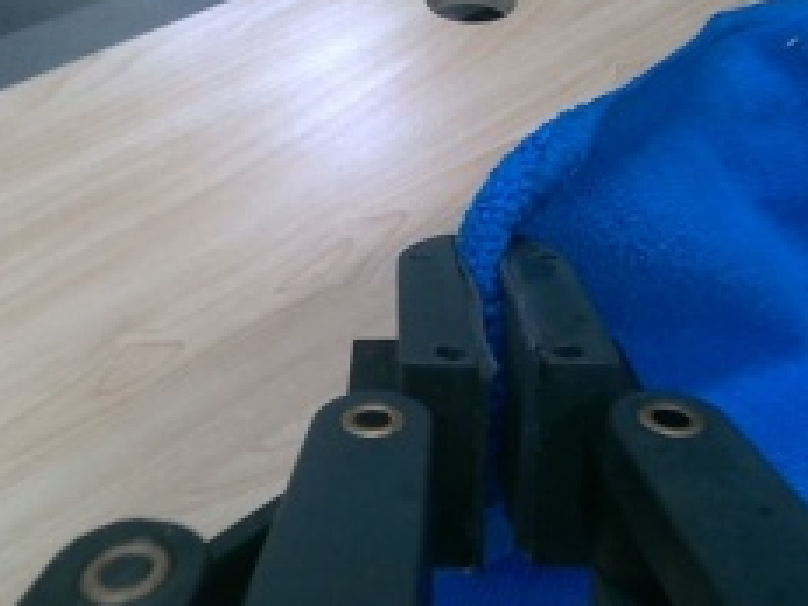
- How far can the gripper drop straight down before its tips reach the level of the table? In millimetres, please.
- 124 millimetres.
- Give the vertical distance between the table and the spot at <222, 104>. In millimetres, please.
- 0 millimetres.
